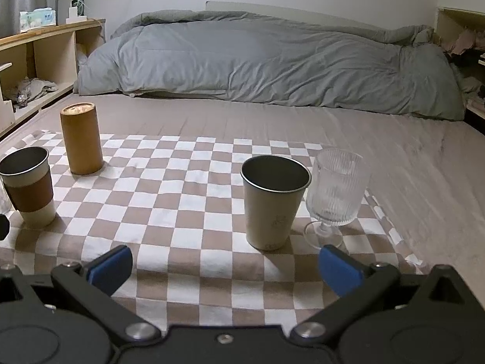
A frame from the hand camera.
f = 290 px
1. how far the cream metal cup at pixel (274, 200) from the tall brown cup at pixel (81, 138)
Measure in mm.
Around 356 mm.
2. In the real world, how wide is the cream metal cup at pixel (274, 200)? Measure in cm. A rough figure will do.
Best guess: 7 cm.
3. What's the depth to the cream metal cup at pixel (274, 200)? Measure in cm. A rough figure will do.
Its depth is about 31 cm.
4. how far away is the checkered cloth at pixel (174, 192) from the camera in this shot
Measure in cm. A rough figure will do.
Somewhere near 46 cm.
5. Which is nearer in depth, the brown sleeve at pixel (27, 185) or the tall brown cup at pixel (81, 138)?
The brown sleeve is closer to the camera.
